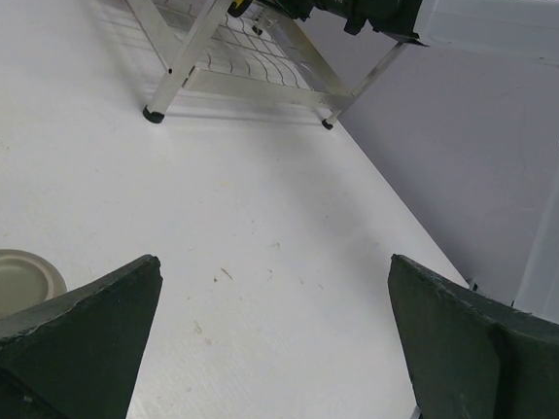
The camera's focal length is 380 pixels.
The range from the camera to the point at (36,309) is 9 cm.
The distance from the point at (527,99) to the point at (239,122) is 48 cm.
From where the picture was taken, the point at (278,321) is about 37 cm away.
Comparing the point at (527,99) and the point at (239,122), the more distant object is the point at (527,99).
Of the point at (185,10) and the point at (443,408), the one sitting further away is the point at (185,10).
